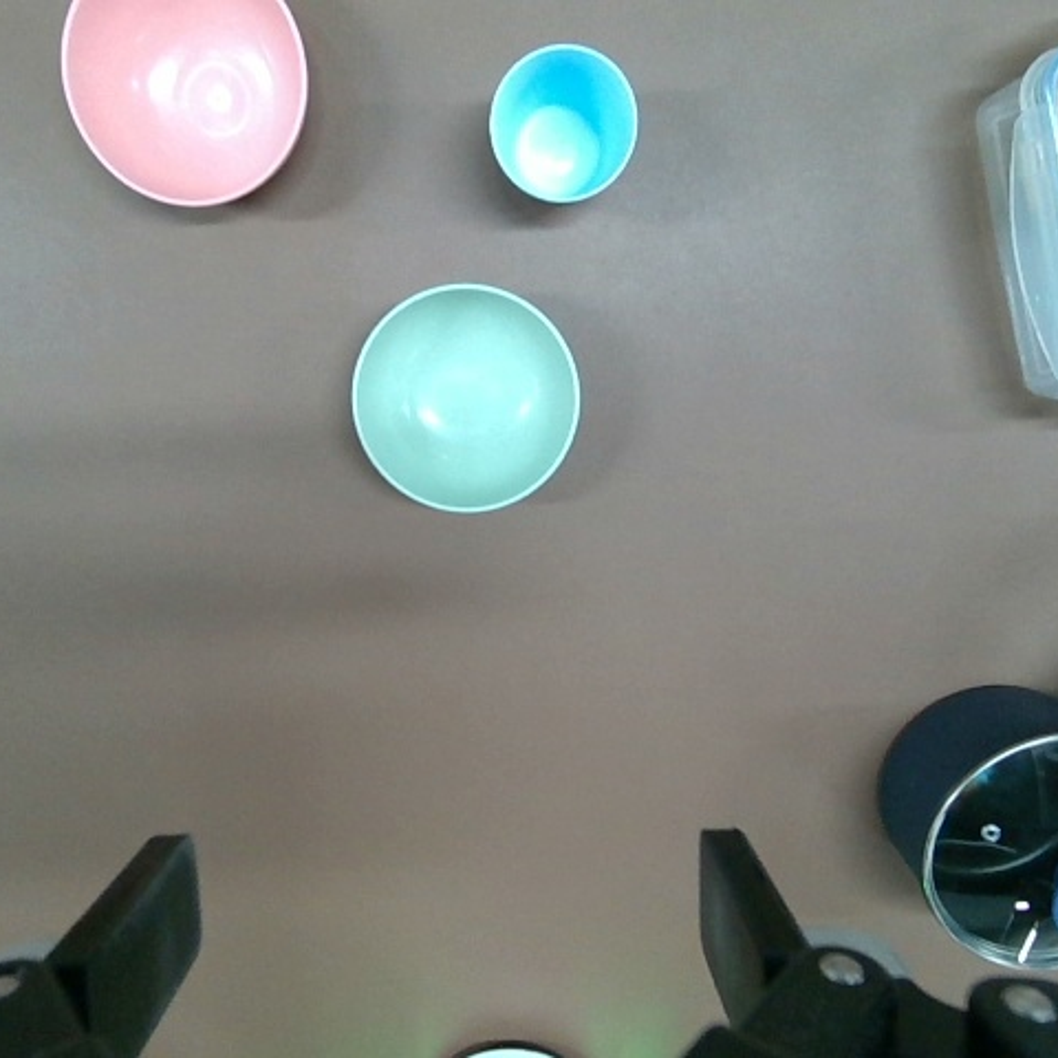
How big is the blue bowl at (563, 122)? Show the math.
True size ~ 8.7 cm
Edge pixels: (563, 45), (563, 203)
Size in pixels = 203 - 45 = 158 px
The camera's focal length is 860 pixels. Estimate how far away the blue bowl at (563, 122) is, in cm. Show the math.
Distance from the camera = focal length * true size / size in pixels = 860 * 8.7 / 158 = 47.4 cm
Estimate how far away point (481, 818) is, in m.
0.64
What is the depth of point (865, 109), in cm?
51.5
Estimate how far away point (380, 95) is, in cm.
51.6
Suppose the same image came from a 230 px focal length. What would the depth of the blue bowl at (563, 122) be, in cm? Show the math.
Distance from the camera = focal length * true size / size in pixels = 230 * 8.7 / 158 = 12.7 cm
